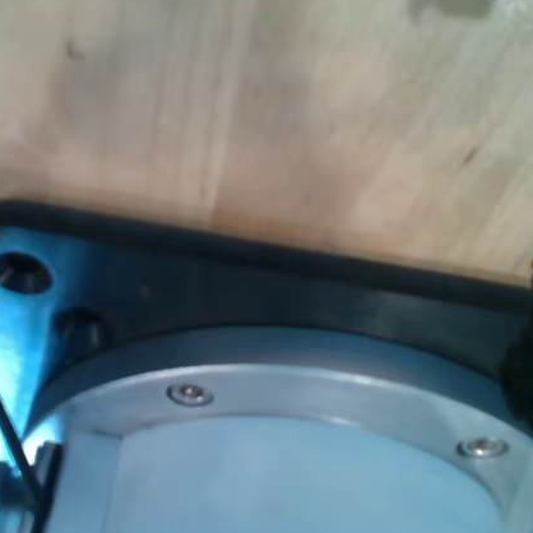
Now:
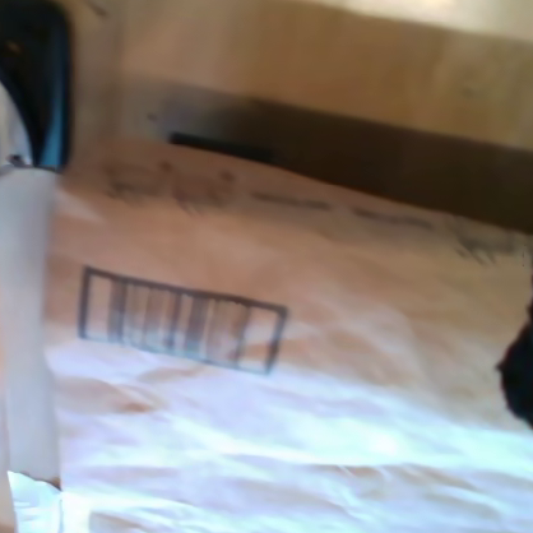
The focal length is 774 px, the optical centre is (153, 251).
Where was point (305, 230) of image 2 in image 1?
out of view
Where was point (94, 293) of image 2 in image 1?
out of view
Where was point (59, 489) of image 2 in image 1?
out of view
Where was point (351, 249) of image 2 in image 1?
out of view
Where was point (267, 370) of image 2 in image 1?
out of view
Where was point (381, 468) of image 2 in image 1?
out of view
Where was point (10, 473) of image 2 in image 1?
out of view
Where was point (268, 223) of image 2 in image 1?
out of view
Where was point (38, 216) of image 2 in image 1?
out of view
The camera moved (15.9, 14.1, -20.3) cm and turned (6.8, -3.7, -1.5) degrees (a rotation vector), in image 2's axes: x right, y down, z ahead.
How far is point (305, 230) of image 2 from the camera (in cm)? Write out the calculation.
Match in image 1: out of view, so can't triangulate
Depth by eye: about 26.8 cm
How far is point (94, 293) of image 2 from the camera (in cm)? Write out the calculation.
Match in image 1: out of view, so can't triangulate
Depth by eye: about 29.1 cm
